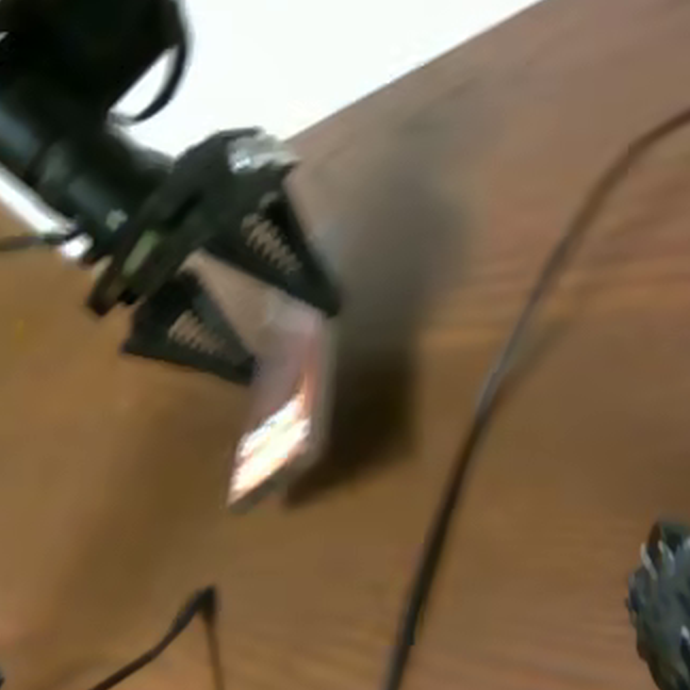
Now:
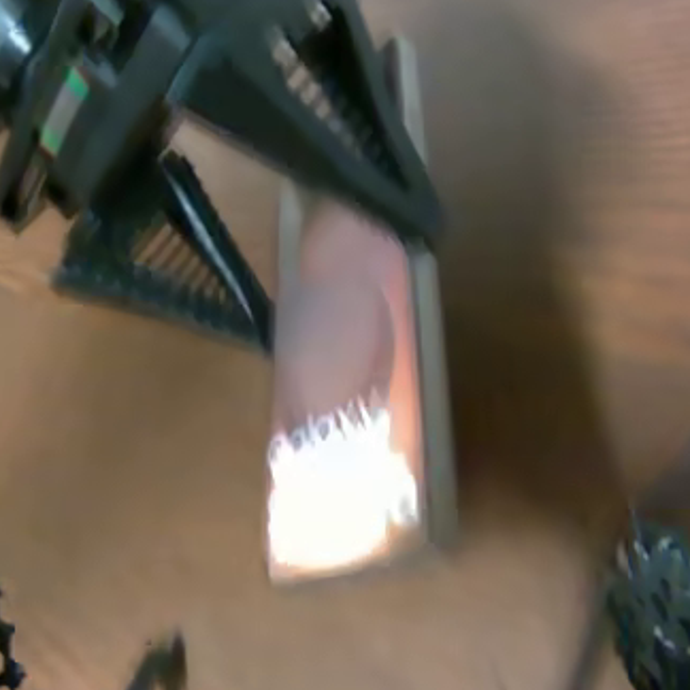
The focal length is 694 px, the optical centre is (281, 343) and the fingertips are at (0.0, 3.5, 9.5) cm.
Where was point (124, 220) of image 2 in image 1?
[167, 310]
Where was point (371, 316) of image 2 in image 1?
[300, 356]
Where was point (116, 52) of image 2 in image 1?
[168, 227]
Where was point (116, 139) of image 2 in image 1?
[166, 269]
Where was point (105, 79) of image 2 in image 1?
[162, 240]
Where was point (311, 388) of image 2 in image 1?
[266, 403]
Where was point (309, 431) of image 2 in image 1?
[262, 428]
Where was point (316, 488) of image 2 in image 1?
[259, 450]
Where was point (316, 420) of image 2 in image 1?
[265, 421]
